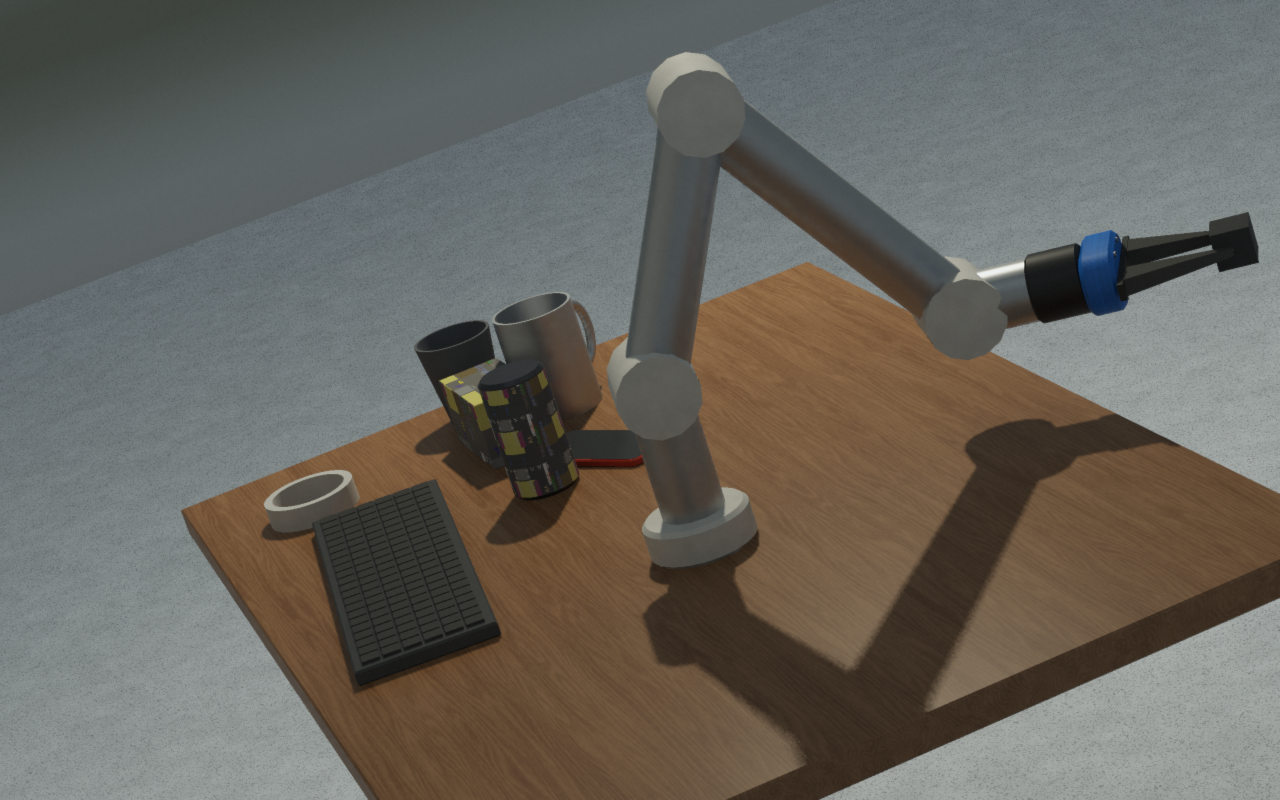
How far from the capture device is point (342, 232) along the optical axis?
724.3 centimetres

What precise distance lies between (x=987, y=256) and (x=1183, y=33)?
4.182 ft

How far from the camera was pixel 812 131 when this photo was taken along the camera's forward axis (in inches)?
268.07

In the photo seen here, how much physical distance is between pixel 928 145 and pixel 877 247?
374.8 cm

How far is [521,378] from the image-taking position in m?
2.95

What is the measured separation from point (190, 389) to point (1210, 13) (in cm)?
231.6

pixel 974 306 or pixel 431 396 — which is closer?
pixel 974 306

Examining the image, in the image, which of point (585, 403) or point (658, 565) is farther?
point (585, 403)

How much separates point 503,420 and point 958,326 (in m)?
0.47

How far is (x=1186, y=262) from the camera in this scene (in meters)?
2.70

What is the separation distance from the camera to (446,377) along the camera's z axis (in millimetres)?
3246

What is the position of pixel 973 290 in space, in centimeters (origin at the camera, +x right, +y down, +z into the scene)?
(29.3, -9.6, 274.8)

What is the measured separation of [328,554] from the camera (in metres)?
2.98

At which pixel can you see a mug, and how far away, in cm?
(554, 346), 316.8 cm

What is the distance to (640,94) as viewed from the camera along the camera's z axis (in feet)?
25.09

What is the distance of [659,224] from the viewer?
2636 mm

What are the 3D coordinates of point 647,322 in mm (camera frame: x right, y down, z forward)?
(6, -66, 2658)

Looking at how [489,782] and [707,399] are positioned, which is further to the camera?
[707,399]
